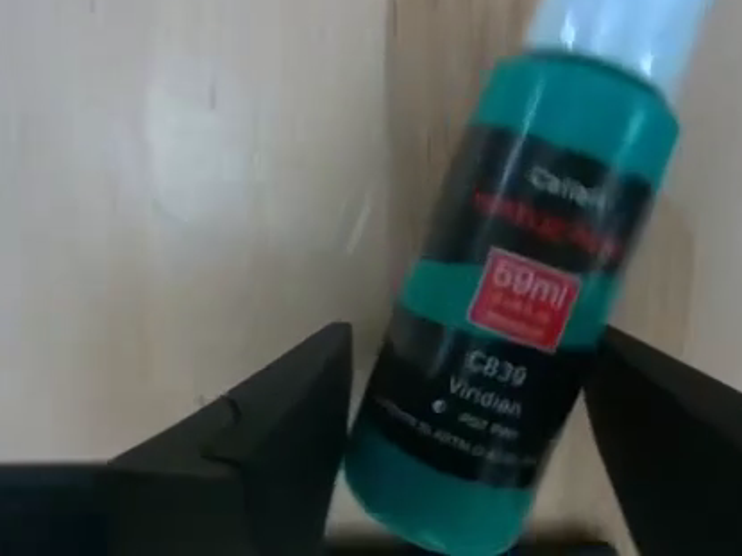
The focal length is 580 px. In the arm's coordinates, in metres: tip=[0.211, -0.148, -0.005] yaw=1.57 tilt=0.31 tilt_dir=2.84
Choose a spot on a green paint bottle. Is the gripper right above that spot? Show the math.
Green paint bottle: pixel (537, 270)
Going straight down, the gripper lands at: (479, 340)
Offset right in the picture ≈ 0.003 m
Offset up in the picture ≈ 0.017 m
Picture right, in the arm's axes = (cos(yaw), sin(yaw)) = (cos(1.57), sin(1.57)) = (0.001, 1.000)
Picture up, in the arm's axes = (-sin(yaw), cos(yaw)) = (-1.000, 0.001)
Move = offset right × picture right + offset up × picture up = 0.003 × (0.001, 1.000) + 0.017 × (-1.000, 0.001) = (-0.017, 0.003) m
New position = tip + move = (0.211, -0.148) + (-0.017, 0.003) = (0.194, -0.145) m
Length of the move = √((-0.017)² + 0.003²) = 0.017 m
Lined up (within 0.02 m)? 0.017 < 0.02, so yes
